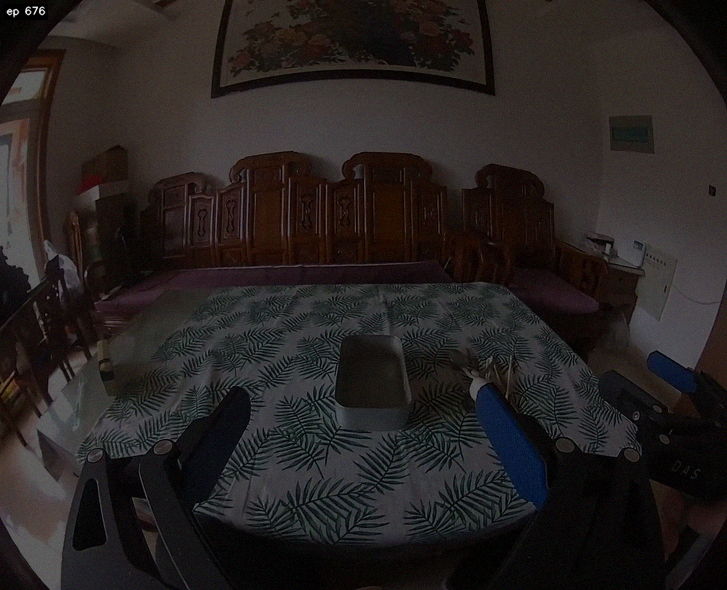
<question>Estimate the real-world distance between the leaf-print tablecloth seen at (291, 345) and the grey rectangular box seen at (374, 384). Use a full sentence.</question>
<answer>The leaf-print tablecloth seen at (291, 345) and the grey rectangular box seen at (374, 384) are 0.23 m apart.</answer>
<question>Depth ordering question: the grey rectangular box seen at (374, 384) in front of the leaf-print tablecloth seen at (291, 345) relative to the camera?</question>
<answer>yes</answer>
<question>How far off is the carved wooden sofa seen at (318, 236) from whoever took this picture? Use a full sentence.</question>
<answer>The estimated depth of the carved wooden sofa seen at (318, 236) from the camera is 1.55 m.</answer>
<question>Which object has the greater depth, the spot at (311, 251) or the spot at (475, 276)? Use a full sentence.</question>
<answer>In terms of distance to the camera, between the spot at (311, 251) and the spot at (475, 276) the larger belongs to the spot at (311, 251).</answer>
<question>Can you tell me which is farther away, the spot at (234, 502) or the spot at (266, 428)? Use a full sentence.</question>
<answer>As for the spot at (234, 502) and the spot at (266, 428), the farther away is the spot at (266, 428).</answer>
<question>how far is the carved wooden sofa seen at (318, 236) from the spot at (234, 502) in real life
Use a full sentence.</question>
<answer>The segment joining the spot at (234, 502) and the carved wooden sofa seen at (318, 236) has a length of 1.44 m.</answer>
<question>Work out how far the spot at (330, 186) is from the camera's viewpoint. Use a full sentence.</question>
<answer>In this image, the depth of the spot at (330, 186) is roughly 1.49 m.</answer>
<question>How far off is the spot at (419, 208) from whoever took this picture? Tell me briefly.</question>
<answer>The depth at the spot at (419, 208) is 1.52 m.</answer>
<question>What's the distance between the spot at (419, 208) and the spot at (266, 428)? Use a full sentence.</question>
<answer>The spot at (266, 428) lies at a distance from the spot at (419, 208) of about 1.43 m.</answer>
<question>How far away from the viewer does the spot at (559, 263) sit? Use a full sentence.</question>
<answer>The camera is separated from the spot at (559, 263) by 1.47 m.</answer>
